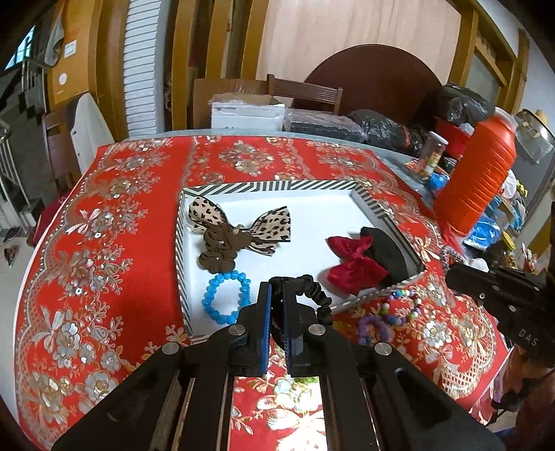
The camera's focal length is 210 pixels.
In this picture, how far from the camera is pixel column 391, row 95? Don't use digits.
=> Ninety-nine centimetres
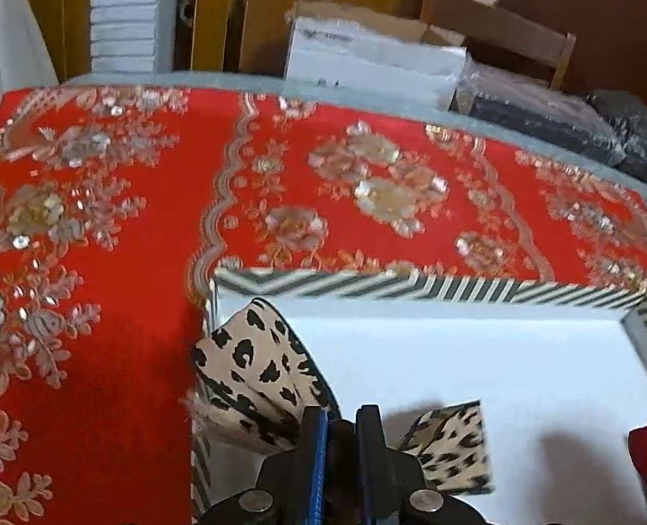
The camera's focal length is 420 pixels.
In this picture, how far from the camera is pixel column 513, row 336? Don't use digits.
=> Twenty-five centimetres
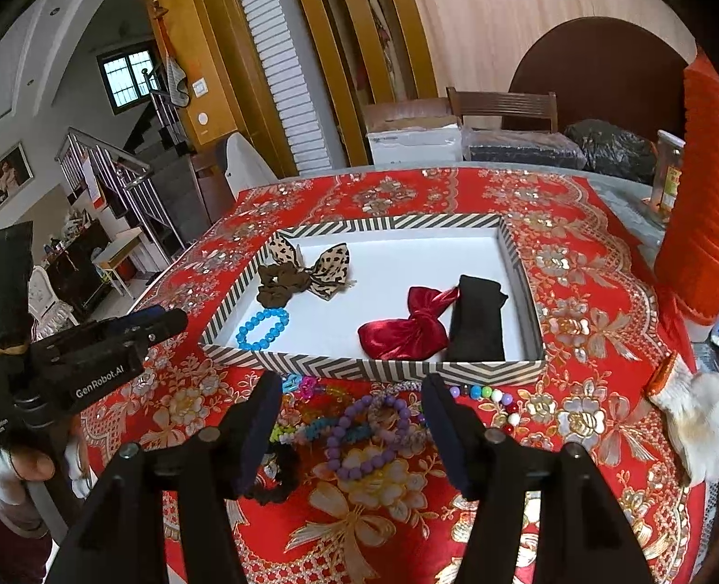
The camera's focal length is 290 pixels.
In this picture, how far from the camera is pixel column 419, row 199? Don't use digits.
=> Forty-nine centimetres
